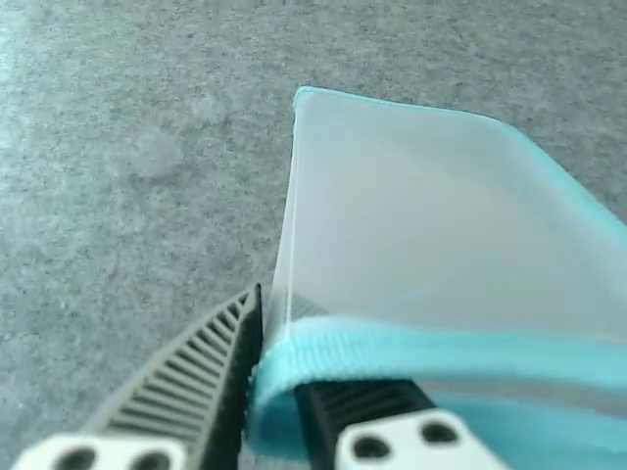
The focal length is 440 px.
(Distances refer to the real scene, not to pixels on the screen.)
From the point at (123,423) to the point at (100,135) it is 202 mm.
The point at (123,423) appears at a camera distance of 80 mm.
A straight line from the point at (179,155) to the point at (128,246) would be 56 mm long.
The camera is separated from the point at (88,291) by 203 mm.
